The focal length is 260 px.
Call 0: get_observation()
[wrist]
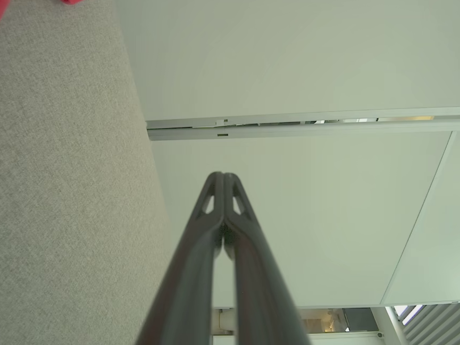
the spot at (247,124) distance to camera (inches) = 32.7
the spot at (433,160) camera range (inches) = 34.5
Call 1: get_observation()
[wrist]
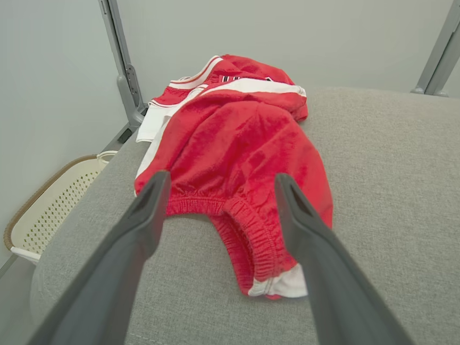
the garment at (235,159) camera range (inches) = 9.8
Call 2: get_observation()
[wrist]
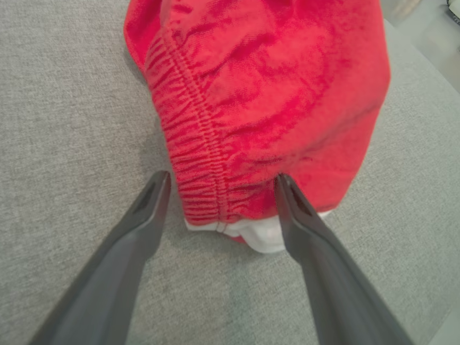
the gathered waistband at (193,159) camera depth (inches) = 3.7
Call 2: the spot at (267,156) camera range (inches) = 3.8
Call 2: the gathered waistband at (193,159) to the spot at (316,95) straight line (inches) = 2.2
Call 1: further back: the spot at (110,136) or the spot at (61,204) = spot at (110,136)
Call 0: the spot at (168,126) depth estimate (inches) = 33.0
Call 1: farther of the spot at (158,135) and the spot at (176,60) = spot at (176,60)
